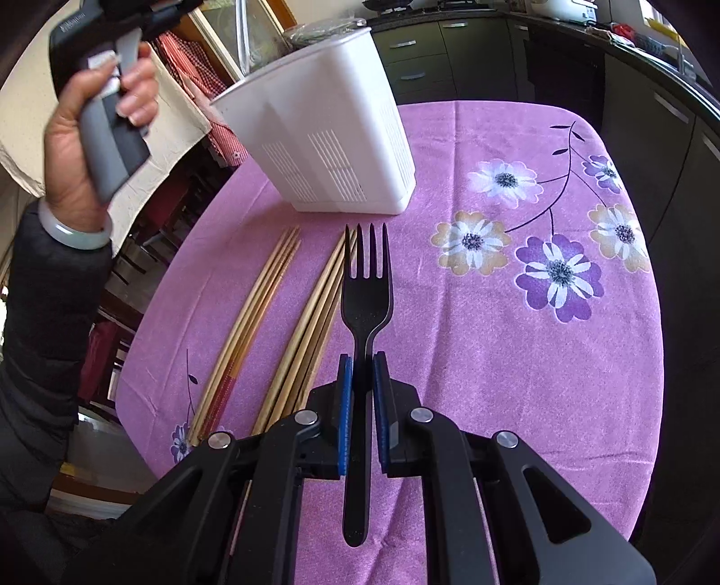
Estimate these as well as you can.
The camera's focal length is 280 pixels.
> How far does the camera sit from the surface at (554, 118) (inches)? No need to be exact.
9in
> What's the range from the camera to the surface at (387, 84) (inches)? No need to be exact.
6in
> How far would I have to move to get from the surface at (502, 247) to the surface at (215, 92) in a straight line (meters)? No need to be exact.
1.29m
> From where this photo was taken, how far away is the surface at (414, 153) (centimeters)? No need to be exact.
28cm
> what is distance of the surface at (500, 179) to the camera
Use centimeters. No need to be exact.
22cm
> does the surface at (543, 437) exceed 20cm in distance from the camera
no
